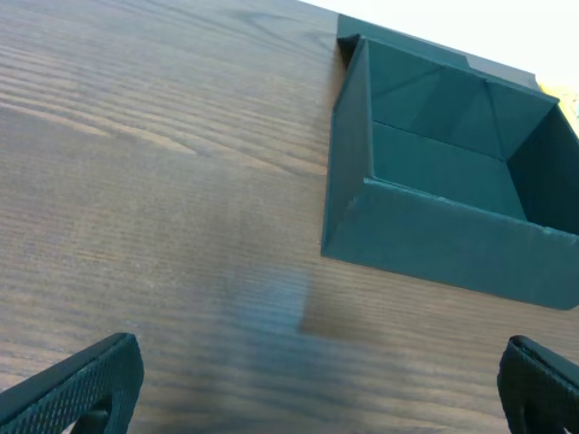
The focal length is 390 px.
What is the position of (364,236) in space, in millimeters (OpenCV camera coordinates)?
(49, 13, 250)

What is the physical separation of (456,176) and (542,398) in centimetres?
32.0

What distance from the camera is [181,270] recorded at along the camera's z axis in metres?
0.24

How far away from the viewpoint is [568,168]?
31.2 cm

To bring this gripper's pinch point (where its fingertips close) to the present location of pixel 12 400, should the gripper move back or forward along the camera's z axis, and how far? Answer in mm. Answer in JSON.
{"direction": "back", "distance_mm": 30}

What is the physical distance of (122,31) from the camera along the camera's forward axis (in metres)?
0.39

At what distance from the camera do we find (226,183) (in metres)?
0.29

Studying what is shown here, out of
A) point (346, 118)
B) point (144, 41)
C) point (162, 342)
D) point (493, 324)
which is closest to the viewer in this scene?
point (162, 342)

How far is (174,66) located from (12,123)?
0.468ft

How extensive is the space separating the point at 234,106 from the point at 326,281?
185mm

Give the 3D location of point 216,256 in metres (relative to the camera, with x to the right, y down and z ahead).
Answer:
(-0.046, 0.025, 0.253)

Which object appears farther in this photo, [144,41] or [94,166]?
[144,41]

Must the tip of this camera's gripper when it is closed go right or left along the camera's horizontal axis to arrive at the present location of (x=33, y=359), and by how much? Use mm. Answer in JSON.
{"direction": "left", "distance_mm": 128}

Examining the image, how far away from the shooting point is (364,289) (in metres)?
0.26

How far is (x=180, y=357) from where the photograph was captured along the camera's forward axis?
21.0cm

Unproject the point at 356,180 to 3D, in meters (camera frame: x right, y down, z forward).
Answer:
(0.040, -0.022, 0.233)

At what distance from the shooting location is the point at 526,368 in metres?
0.08

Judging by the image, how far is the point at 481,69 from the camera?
1.836 feet

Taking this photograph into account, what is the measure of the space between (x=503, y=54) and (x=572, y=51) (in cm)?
11.0

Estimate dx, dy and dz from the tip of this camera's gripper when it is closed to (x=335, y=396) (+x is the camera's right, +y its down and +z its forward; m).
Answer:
(0.020, 0.065, 0.119)

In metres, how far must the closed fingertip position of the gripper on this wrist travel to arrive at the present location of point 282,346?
0.14

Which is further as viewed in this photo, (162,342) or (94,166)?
(94,166)

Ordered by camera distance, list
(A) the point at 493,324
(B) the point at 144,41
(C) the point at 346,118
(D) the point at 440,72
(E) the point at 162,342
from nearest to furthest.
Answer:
(E) the point at 162,342, (A) the point at 493,324, (C) the point at 346,118, (D) the point at 440,72, (B) the point at 144,41

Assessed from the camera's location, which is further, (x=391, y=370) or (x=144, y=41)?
(x=144, y=41)

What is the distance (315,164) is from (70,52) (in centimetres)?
23.1

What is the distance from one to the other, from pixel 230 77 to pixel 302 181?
0.14 meters

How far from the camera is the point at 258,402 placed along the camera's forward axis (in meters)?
0.20
